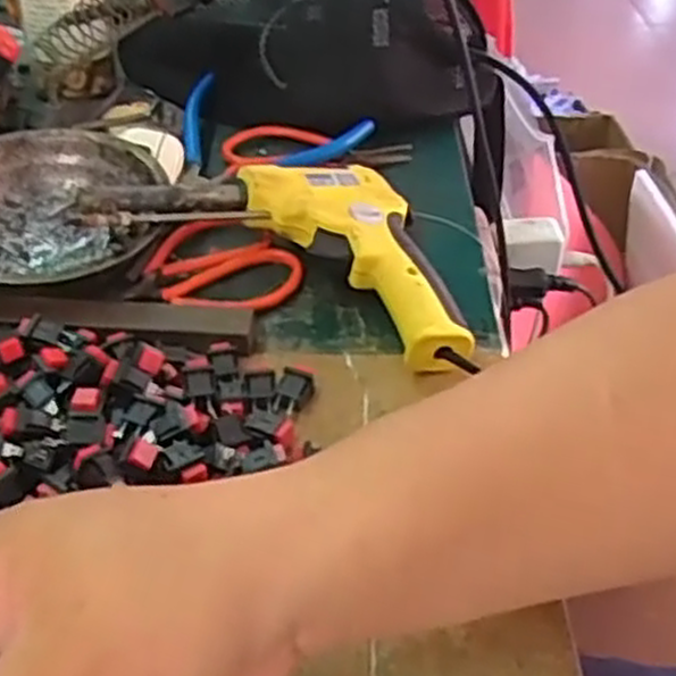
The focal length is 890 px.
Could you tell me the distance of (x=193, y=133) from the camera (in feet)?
1.797

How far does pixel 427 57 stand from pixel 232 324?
0.842 ft

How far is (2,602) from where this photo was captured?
8.72 inches

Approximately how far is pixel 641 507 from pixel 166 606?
0.148 m

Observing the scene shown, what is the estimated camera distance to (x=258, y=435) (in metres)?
0.378

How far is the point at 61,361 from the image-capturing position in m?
0.392

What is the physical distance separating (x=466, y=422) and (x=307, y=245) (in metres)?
0.219

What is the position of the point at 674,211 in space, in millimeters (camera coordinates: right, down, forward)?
(377, -142, 992)

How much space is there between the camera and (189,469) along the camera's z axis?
1.150 ft

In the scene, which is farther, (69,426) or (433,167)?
(433,167)

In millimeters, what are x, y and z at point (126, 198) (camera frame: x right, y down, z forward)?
(-105, -70, 441)

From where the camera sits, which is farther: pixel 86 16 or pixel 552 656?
pixel 86 16

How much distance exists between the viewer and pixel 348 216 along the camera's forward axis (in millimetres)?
462

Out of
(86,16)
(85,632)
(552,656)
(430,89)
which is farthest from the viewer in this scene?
(430,89)

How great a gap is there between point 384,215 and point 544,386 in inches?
8.24

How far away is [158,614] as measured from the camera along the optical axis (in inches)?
8.50

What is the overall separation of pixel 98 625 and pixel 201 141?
0.397 meters

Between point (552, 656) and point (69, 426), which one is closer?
point (552, 656)

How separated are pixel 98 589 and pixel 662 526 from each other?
0.573ft

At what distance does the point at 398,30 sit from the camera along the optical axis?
22.39 inches

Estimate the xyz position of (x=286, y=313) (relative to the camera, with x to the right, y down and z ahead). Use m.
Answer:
(-0.026, -0.013, 0.455)

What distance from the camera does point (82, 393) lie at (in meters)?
0.372

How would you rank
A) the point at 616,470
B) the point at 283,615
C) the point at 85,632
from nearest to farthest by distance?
the point at 85,632 → the point at 283,615 → the point at 616,470
